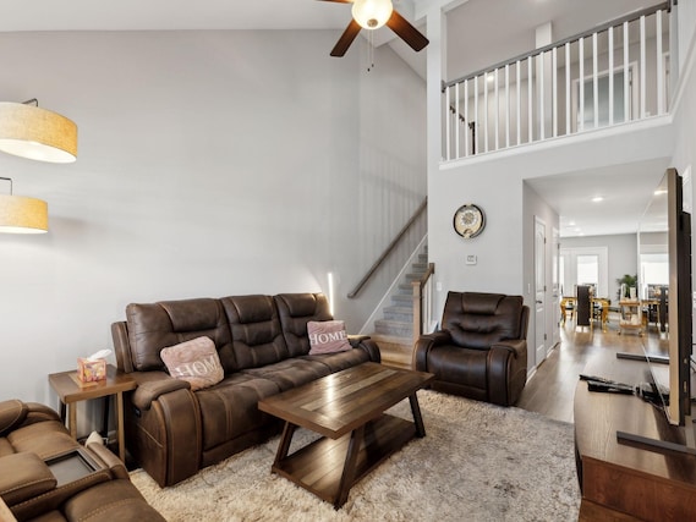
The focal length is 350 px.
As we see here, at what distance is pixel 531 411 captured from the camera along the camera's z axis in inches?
122

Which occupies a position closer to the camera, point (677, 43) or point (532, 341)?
point (677, 43)

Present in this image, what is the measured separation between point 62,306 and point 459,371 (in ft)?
10.5

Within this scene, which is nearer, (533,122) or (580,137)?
(580,137)

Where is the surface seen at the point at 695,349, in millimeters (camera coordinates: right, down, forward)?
(2193, 556, 2200)

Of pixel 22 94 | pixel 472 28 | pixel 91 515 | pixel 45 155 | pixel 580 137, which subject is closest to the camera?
pixel 91 515

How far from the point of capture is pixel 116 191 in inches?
110

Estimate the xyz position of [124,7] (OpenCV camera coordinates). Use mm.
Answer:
(-1672, -1892, 2647)

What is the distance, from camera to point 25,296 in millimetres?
2395

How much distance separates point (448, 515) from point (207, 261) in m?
2.76

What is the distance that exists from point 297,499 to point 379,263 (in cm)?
369

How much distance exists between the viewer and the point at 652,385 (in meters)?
1.66

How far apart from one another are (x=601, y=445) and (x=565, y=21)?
603cm

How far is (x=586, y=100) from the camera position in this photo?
18.5ft

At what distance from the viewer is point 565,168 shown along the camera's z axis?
358 cm

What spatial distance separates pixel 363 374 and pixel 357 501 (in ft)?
2.85

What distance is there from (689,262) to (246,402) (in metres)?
2.40

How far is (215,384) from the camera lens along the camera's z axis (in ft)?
8.35

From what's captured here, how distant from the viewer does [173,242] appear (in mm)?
3130

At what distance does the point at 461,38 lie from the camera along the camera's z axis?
550 centimetres

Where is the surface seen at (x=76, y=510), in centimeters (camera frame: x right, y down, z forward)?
(-90, 83, 117)

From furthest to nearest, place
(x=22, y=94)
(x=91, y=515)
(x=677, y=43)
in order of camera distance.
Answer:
(x=677, y=43)
(x=22, y=94)
(x=91, y=515)

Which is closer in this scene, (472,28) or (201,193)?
(201,193)
